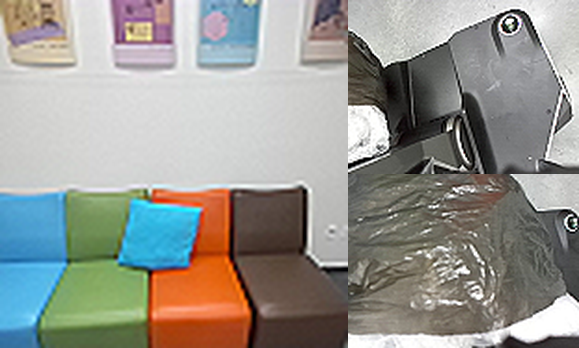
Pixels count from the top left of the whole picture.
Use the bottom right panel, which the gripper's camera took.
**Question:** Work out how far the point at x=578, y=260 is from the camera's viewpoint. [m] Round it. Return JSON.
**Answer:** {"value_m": 0.56}

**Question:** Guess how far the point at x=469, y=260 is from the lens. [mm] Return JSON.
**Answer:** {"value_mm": 134}

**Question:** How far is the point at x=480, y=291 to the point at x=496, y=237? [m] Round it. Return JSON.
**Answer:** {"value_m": 0.05}

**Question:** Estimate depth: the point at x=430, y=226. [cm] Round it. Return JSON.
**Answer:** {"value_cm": 14}

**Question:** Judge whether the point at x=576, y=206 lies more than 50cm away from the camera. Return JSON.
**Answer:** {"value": true}

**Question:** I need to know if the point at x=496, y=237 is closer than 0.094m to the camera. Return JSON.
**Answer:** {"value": false}

